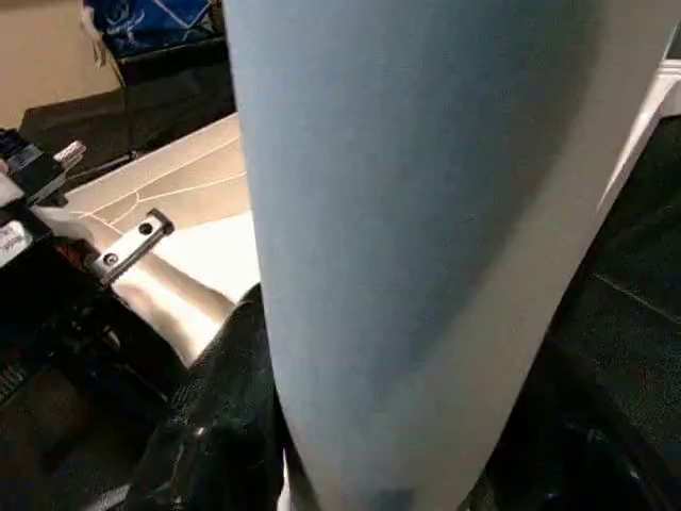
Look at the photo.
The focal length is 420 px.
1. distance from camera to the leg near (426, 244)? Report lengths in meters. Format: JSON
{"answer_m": 0.047}
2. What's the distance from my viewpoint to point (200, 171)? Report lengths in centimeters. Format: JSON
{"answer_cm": 37.1}
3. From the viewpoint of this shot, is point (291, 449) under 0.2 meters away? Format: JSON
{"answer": true}
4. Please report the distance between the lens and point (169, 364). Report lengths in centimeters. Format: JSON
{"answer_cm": 21.9}
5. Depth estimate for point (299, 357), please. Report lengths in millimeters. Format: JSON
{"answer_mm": 62}
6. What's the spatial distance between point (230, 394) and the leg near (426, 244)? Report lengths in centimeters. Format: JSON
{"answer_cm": 4.1}
